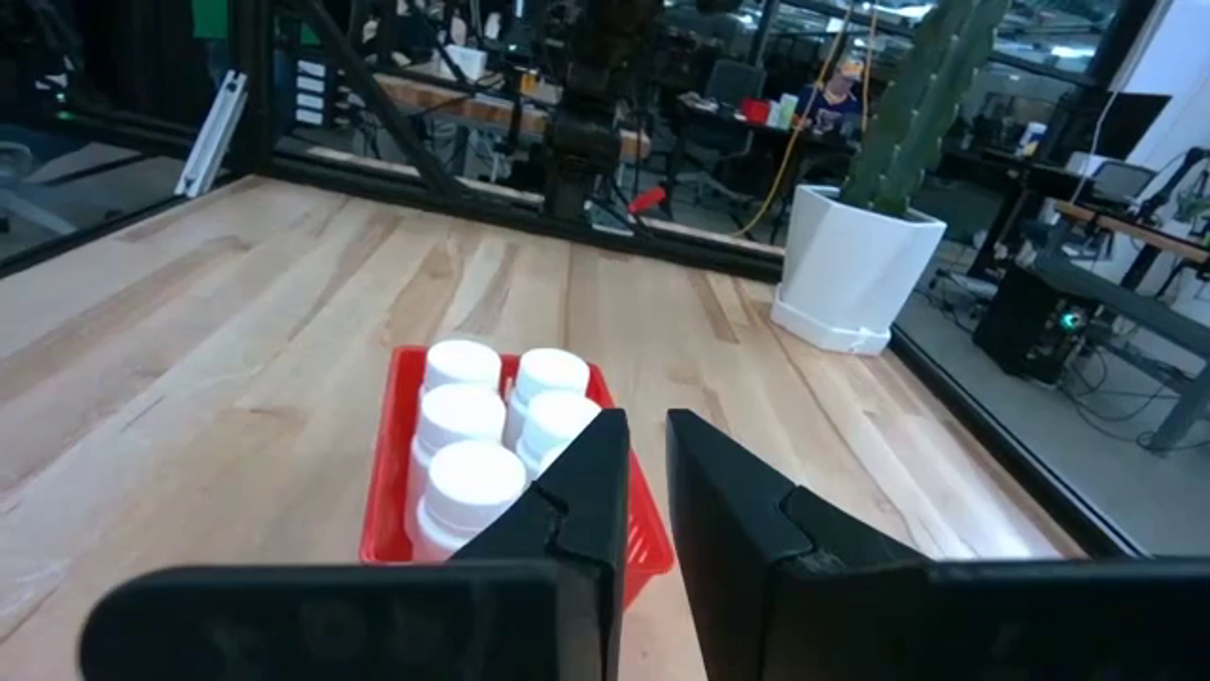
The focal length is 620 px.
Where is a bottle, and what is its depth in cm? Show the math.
Position in the image: (564, 409)
Edge pixels: (517, 455), (578, 394)
Size in the image = √((578 − 517)² + (455 − 394)²) = 86 px
True size ≈ 3.5 cm
Distance = focal length × true size / size in the image = 620 × 3.5 / 86 = 25.2 cm
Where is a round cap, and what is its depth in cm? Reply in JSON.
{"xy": [477, 471], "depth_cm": 23.1}
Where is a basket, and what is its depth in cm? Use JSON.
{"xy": [384, 540], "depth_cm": 22.8}
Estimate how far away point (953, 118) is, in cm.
55.0
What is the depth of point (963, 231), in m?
3.68
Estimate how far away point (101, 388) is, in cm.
33.5
